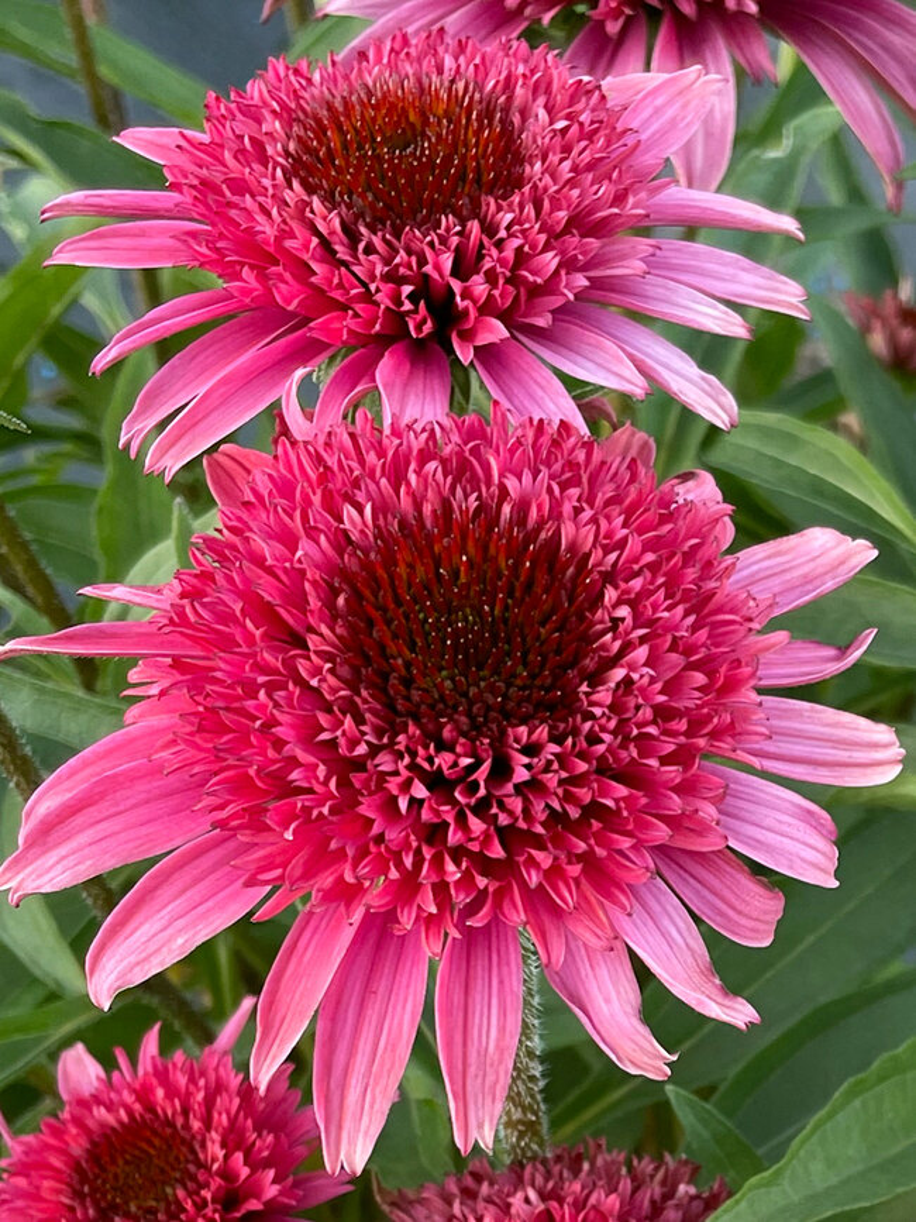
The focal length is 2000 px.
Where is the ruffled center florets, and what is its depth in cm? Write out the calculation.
Position in the image: (461, 671)
Endpoints: (140, 680), (753, 663)
Size in pixels = √((753 - 140)² + (680 - 663)²) = 613 px
Physical size ≈ 5.6 cm
Distance from the camera = focal length · physical size / size in pixels = 2000 · 5.6 / 613 = 18.3 cm
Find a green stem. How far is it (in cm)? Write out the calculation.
Position in the image: (524, 1074)
Endpoints: (522, 1162), (530, 942)
Size in pixels = √((530 - 522)² + (1162 - 942)²) = 220 px
Physical size ≈ 2.3 cm
Distance from the camera = focal length · physical size / size in pixels = 2000 · 2.3 / 220 = 20.9 cm
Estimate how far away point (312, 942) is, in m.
0.182
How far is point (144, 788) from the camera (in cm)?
18.6
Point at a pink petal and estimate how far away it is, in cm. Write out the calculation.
Position in the image: (367, 1038)
Endpoints: (333, 1173), (386, 916)
Size in pixels = √((386 - 333)² + (1173 - 916)²) = 262 px
Physical size ≈ 2.4 cm
Distance from the camera = focal length · physical size / size in pixels = 2000 · 2.4 / 262 = 18.3 cm
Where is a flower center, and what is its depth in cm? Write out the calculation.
Position in the image: (407, 148)
Endpoints: (289, 151), (517, 145)
Size in pixels = √((517 - 289)² + (151 - 145)²) = 228 px
Physical size ≈ 2.5 cm
Distance from the camera = focal length · physical size / size in pixels = 2000 · 2.5 / 228 = 21.9 cm
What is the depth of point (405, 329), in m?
0.209
